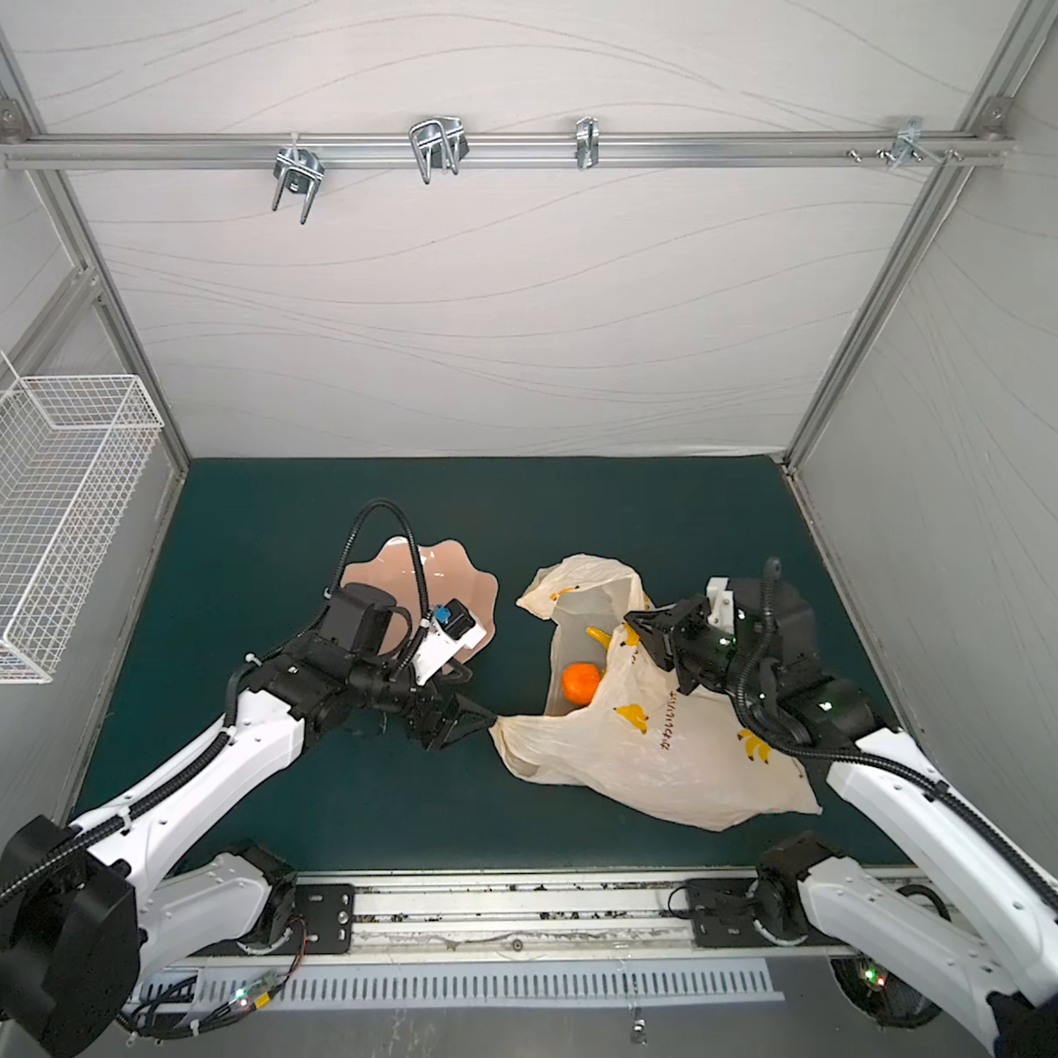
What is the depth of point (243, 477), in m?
1.23
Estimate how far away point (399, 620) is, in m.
0.66
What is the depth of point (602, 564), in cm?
85.1
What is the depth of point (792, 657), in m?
0.59
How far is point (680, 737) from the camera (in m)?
0.72
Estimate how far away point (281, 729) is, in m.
0.55
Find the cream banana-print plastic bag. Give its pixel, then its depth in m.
(622, 723), 0.733 m
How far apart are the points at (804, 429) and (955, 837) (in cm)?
89.0
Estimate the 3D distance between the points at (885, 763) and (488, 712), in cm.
37.8
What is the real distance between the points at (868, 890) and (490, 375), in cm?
86.8
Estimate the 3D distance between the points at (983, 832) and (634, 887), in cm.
43.0
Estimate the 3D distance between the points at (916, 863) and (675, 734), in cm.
25.2
